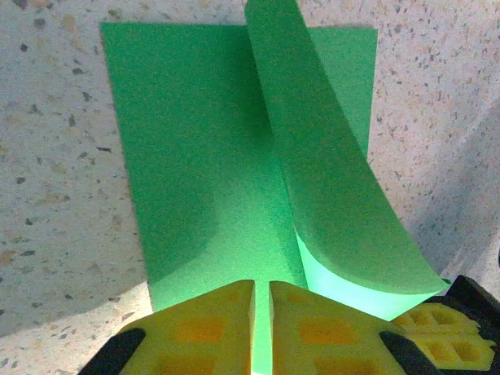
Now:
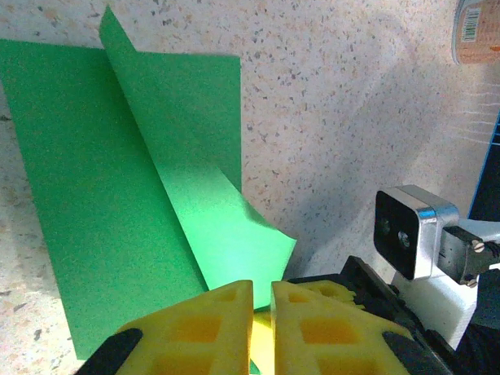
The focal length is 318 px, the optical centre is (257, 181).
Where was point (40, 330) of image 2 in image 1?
hidden
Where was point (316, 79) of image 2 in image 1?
[455, 62]
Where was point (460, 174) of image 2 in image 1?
out of view
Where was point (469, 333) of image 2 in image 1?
out of view
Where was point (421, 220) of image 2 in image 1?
out of view
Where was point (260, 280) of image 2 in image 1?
[391, 306]
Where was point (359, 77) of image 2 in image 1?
out of view
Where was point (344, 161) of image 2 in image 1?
[469, 165]
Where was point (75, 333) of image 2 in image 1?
hidden
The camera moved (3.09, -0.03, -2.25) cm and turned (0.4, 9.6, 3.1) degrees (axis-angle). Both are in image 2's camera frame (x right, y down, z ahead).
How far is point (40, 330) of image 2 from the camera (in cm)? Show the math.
Match in image 1: hidden, so can't triangulate
Estimated depth ≈ 11.6 cm
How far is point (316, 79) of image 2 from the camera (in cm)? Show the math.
Match in image 1: (455, 62)
Lens distortion: small
Without the rotation = (455, 62) rotated by (-0.4, -9.6, -3.1) degrees = (381, 66)
Parallax in x = 381 − 316 = 65 px
Pixels from centre = 381 − 257 = 124 px
Depth = (focal length × move right − pixels from centre × move ahead) / parallax = (318 × 3.09 − 124 × (-2.25)) / 65 = (982.62 − (-279)) / 65 = 1261.62 / 65 = 19.4 cm
